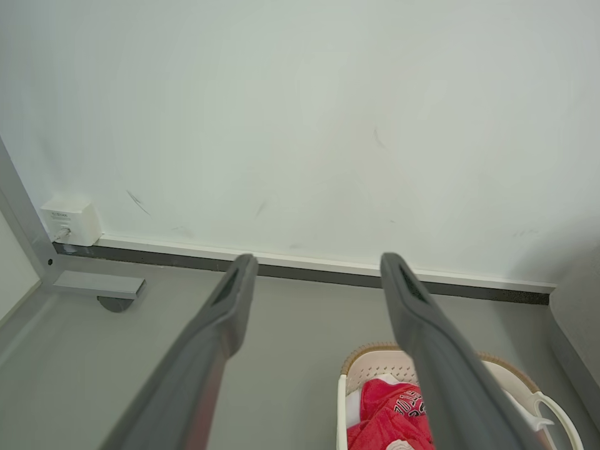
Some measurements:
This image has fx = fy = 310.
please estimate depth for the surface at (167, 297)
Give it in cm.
~68.3cm
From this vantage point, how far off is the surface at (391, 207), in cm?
~63.5cm
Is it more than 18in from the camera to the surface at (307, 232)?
yes
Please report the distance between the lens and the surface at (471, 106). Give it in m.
~0.513m
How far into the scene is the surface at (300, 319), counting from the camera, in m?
~0.663m
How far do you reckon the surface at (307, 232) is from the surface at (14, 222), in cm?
~52.7cm
